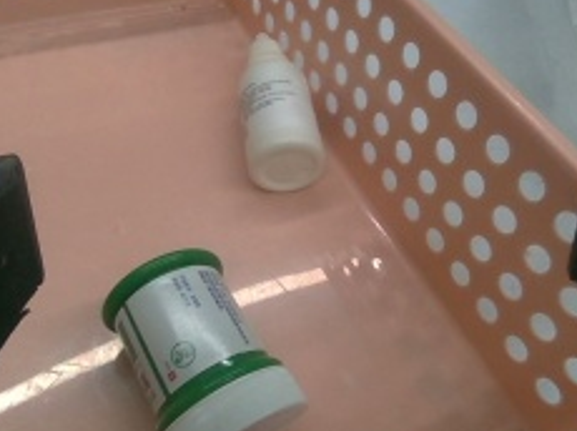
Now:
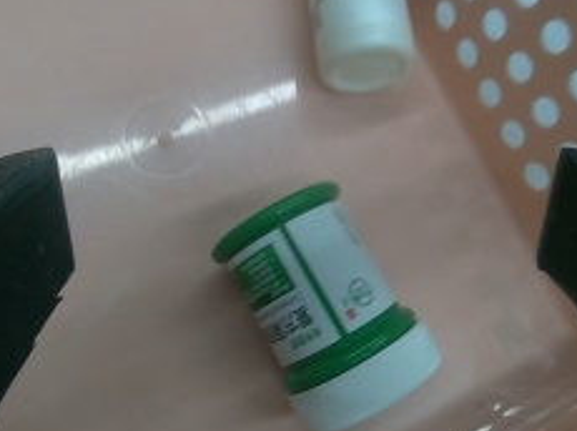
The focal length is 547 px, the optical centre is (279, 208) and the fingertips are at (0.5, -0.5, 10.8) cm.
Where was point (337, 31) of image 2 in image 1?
[258, 136]
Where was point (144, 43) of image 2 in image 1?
[105, 161]
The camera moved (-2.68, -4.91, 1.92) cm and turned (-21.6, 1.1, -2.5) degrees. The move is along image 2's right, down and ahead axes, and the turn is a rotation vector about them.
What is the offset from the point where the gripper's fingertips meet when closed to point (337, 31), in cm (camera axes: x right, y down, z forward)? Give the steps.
Same point in image 1: (258, 136)
Lens distortion: small
Corrected for the turn = (258, 136) rotated by (21.6, -1.1, 2.5) degrees = (252, -98)
Shift in y = -98 − 31 = -129 px
Pixels from centre = -98 − 208 = -306 px
Depth = (focal length × move down − pixels from centre × move ahead) / shift = (547 × (-4.91) − (-306) × 1.92) / (-129) = (-2685.77 − (-587.52)) / (-129) = -2098.25 / (-129) = 16.3 cm
Right of the camera = (x − centre x) × depth / focal length = (337 − 279) × 16.3 / 547 = 1.7 cm
Down from the camera = (y − centre y) × depth / focal length = (31 − 208) × 16.3 / 547 = -5.3 cm
Offset = (right, down, depth) − fingertips = (1.7, -5.3, 16.3) − (0.5, -0.5, 10.8) = (1.2, -4.8, 5.5) cm
Is that point where the fingertips would close? no
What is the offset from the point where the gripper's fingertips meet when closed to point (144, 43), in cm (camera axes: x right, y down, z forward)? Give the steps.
Same point in image 1: (105, 161)
Lens distortion: small
Corrected for the turn = (105, 161) rotated by (21.6, -1.1, 2.5) degrees = (80, -75)
Shift in y = -75 − 43 = -118 px
Pixels from centre = -75 − 208 = -283 px
Depth = (focal length × move down − pixels from centre × move ahead) / shift = (547 × (-4.91) − (-283) × 1.92) / (-118) = (-2685.77 − (-543.36)) / (-118) = -2142.41 / (-118) = 18.2 cm
Right of the camera = (x − centre x) × depth / focal length = (144 − 279) × 18.2 / 547 = -4.5 cm
Down from the camera = (y − centre y) × depth / focal length = (43 − 208) × 18.2 / 547 = -5.5 cm
Offset = (right, down, depth) − fingertips = (-4.5, -5.5, 18.2) − (0.5, -0.5, 10.8) = (-5.0, -5.0, 7.4) cm
Is that point where the fingertips would close? no
